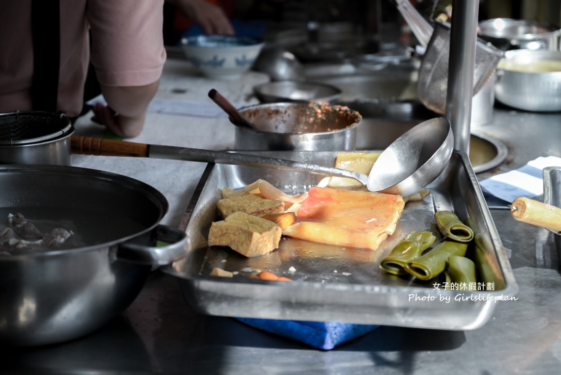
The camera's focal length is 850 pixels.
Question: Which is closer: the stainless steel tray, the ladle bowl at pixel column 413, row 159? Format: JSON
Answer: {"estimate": "stainless steel tray"}

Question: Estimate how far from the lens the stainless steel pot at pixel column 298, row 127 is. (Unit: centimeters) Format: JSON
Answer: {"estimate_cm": 113.3}

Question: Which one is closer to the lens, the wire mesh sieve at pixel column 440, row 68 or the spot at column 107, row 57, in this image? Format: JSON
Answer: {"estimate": "spot at column 107, row 57"}

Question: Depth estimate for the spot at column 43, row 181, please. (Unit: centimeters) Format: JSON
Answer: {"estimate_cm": 78.3}

